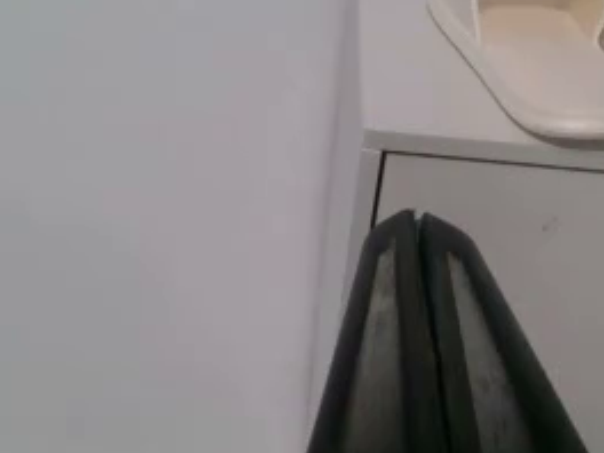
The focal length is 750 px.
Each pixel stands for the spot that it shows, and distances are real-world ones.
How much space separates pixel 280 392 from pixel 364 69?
1.877ft

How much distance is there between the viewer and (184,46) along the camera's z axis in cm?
67.2

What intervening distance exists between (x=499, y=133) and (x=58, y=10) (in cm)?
43.8

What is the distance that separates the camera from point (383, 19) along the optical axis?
479 millimetres

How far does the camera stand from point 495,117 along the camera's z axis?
383 mm

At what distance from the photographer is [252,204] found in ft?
2.465

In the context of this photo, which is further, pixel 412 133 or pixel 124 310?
pixel 124 310

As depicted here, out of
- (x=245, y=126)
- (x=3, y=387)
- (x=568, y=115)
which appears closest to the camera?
(x=568, y=115)

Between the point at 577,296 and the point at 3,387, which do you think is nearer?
the point at 577,296

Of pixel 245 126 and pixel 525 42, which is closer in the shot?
pixel 525 42

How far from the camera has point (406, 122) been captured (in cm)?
36.9

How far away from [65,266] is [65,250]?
0.068 ft

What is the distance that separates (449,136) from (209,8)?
35.5 cm

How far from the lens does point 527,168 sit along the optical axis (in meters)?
0.372

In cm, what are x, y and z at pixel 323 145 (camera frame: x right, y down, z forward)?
(2.1, -7.4, 68.9)

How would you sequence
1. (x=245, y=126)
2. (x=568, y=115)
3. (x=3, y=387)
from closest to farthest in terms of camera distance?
1. (x=568, y=115)
2. (x=245, y=126)
3. (x=3, y=387)

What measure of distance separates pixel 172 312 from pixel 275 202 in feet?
0.607

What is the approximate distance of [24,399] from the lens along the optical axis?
3.024ft

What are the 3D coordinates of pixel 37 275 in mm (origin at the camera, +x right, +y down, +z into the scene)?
(-277, 52, 811)

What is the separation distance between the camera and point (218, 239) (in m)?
0.776

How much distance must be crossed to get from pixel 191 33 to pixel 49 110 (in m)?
0.154

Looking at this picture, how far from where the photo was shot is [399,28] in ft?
1.532

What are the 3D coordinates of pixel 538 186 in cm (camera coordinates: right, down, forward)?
(12.1, -2.1, 37.8)
